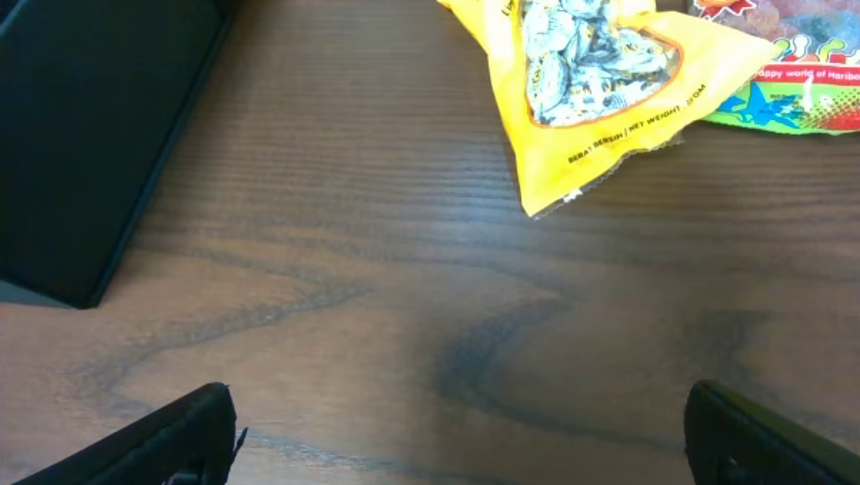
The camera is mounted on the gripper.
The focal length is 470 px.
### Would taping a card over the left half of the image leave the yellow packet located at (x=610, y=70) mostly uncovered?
Yes

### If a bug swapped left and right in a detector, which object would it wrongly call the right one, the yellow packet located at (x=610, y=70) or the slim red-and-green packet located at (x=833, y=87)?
The yellow packet

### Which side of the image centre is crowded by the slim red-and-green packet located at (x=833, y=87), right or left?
Right

